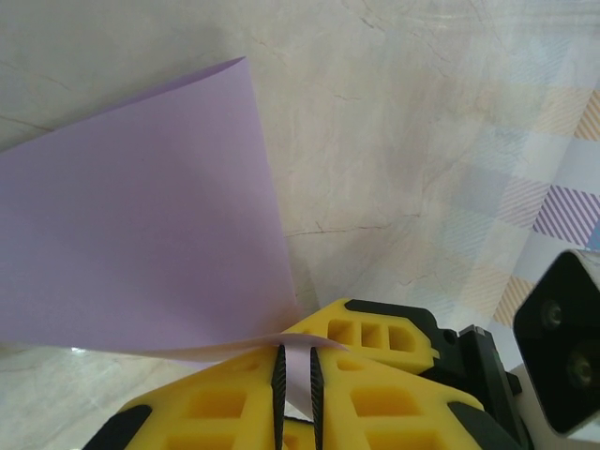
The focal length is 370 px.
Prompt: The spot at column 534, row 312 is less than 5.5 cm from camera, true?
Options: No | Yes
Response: No

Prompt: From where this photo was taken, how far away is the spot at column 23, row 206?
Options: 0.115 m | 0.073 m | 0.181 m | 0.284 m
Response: 0.073 m

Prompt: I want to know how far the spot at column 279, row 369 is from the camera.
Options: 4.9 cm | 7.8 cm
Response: 7.8 cm

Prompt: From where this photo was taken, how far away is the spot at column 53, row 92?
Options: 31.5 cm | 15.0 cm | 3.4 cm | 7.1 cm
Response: 7.1 cm

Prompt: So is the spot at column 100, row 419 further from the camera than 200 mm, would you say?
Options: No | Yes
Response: No

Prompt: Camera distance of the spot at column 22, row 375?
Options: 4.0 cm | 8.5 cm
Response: 8.5 cm

